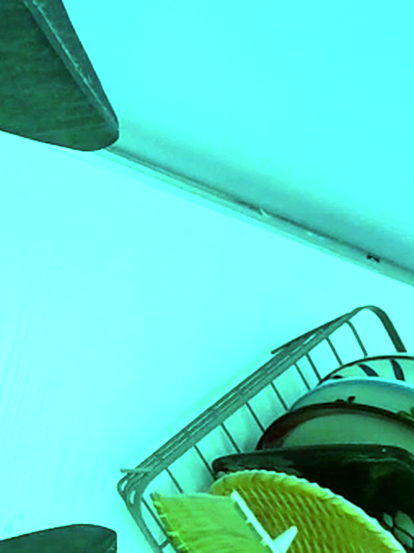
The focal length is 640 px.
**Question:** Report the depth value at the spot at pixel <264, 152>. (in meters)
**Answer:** Around 0.554 m.

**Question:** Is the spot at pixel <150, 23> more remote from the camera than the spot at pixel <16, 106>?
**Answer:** Yep

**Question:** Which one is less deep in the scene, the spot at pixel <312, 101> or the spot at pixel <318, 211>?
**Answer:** The spot at pixel <312, 101>, I think.

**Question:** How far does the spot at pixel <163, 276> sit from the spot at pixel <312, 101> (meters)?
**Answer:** The distance is about 0.175 m.

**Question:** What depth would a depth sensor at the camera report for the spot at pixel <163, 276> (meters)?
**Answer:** That's 0.531 m.

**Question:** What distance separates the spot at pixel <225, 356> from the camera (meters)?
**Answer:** Estimated at 0.545 m.

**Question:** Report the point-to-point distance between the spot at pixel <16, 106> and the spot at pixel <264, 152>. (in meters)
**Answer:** Best guess: 0.440 m.

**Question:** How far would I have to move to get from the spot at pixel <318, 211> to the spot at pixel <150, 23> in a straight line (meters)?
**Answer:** Somewhere around 0.273 m.

